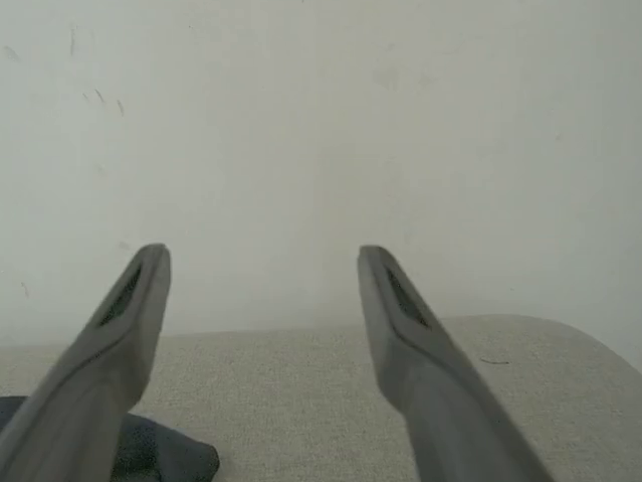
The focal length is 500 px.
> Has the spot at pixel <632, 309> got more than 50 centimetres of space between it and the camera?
yes
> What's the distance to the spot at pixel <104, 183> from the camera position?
around 49.0 centimetres
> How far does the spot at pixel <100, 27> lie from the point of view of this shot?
around 42.3 centimetres
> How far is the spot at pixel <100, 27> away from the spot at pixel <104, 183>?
around 15.5 centimetres
